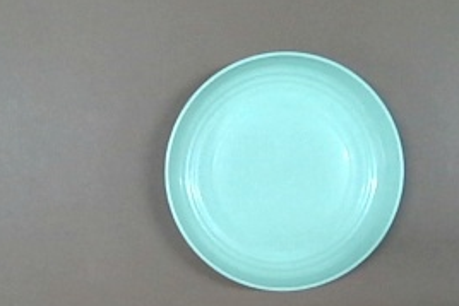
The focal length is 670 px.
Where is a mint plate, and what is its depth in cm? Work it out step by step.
Location: (283, 171)
Opposite edges: (165, 171), (405, 171)
Size in pixels = 405 - 165 = 240 px
Physical size ~ 20.1 cm
Depth = focal length * physical size / size in pixels = 670 * 20.1 / 240 = 56.1 cm
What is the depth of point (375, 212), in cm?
56.7
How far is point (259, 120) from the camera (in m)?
0.571
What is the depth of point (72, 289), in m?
0.594
